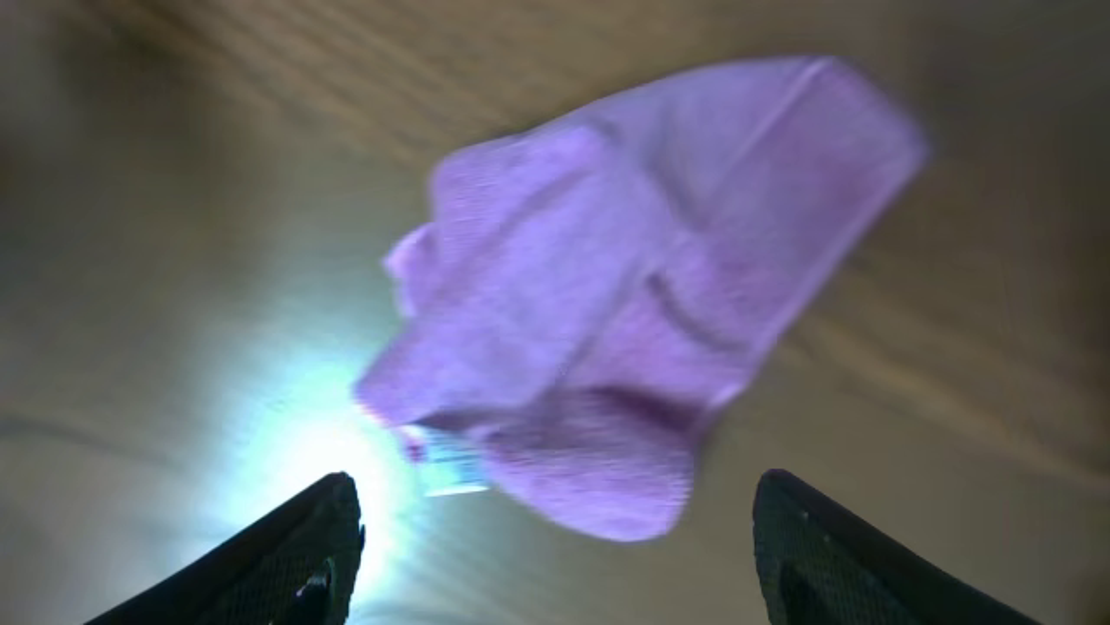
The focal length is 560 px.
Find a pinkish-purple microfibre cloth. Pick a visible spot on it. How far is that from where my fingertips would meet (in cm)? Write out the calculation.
Where the fingertips would meet: pixel (548, 516), depth ~ 9.5 cm
Pinkish-purple microfibre cloth: pixel (646, 226), depth ~ 26.0 cm
Ahead = object depth - fingertip depth = 26.0 - 9.5 = 16.5 cm
Right of the fingertips ~ 4.5 cm
Down from the fingertips ~ -7.3 cm
Distance = sqrt(ahead**2 + right**2 + down**2) = sqrt(16.5**2 + 4.5**2 + (-7.3)**2) = 18.6 cm
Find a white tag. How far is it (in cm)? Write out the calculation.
Pixel: (448, 460)
Edge pixels: (440, 431), (456, 493)
Span in pixels = sqrt((456 - 440)**2 + (493 - 431)**2) = 64 px
Actual span ~ 3.2 cm
Distance = focal length * actual span / span in pixels = 560 * 3.2 / 64 = 28.0 cm
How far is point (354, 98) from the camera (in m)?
0.26
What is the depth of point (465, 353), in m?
0.27
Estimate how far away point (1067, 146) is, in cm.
25.0
